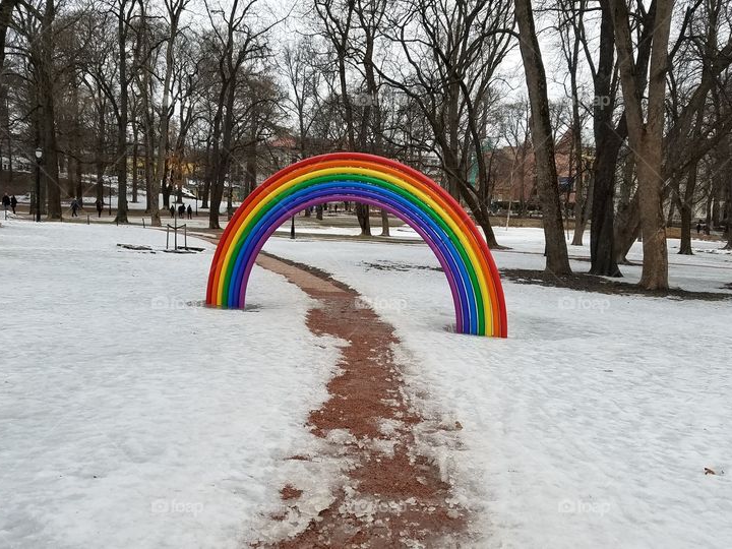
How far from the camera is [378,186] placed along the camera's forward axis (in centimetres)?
828

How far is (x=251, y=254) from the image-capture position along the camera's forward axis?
350 inches

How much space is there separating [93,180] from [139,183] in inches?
470

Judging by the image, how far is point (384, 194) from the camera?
8308mm

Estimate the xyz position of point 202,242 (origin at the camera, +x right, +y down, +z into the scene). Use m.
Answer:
(-6.50, -1.28, 22.54)

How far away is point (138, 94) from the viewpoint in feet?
139

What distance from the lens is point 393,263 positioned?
18.2 m

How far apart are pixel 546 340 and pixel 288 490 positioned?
18.1ft

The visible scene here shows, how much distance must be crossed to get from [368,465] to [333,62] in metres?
22.2

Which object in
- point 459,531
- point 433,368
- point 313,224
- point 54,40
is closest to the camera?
point 459,531

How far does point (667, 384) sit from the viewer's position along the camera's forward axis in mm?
6049

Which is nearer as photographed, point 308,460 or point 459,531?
point 459,531

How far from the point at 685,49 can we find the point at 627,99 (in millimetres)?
6182

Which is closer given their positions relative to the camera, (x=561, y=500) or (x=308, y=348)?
(x=561, y=500)

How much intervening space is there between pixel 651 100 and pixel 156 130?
4420 cm

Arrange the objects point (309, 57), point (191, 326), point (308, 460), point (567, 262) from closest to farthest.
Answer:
point (308, 460) → point (191, 326) → point (567, 262) → point (309, 57)

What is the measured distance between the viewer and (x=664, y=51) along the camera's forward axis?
12341 mm

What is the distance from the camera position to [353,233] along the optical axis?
3662 centimetres

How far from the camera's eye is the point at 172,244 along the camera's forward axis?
20.3 m

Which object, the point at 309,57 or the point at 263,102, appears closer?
the point at 263,102

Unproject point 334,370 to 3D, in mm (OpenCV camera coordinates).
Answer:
(-333, 1029, 6075)

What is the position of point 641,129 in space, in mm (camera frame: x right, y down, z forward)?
(6287, -3313, 13034)

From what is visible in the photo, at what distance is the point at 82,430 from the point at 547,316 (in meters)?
8.01
